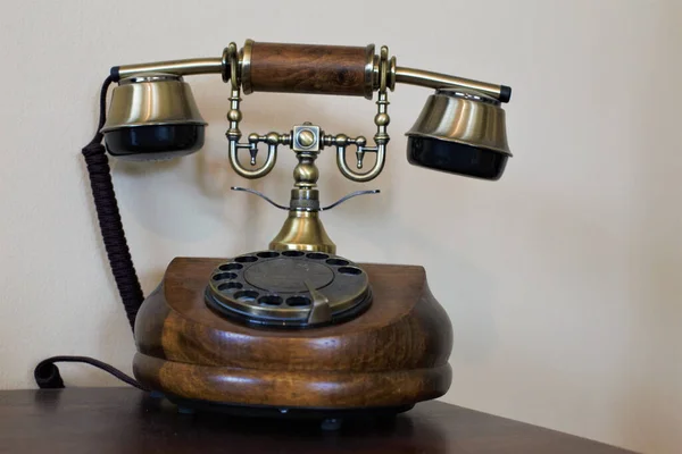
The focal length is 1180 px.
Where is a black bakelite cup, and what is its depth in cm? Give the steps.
Location: (456, 158)
Edges: (407, 148), (504, 167)
Apparent span = √((504 - 407)² + (167 - 148)²) = 99 px
Real span ≈ 6.7 cm
Distance = focal length · real span / apparent span = 1180 · 6.7 / 99 = 79.9 cm
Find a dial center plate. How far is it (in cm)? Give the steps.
Location: (289, 275)
Edges: (244, 275), (333, 275)
Apparent span = 333 - 244 = 89 px
Real span ≈ 5.7 cm
Distance = focal length · real span / apparent span = 1180 · 5.7 / 89 = 75.6 cm
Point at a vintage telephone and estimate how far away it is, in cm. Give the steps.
Location: (299, 278)
Edges: (268, 411), (313, 47)
Apparent span = √((313 - 268)² + (411 - 47)²) = 367 px
Real span ≈ 23.3 cm
Distance = focal length · real span / apparent span = 1180 · 23.3 / 367 = 74.9 cm
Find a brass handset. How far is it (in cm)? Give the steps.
Location: (309, 70)
Edges: (111, 108), (504, 128)
Apparent span = √((504 - 111)² + (128 - 108)²) = 394 px
Real span ≈ 27.0 cm
Distance = focal length · real span / apparent span = 1180 · 27.0 / 394 = 80.9 cm
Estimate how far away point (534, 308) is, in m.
1.025
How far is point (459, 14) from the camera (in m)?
0.997
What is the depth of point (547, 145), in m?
1.024
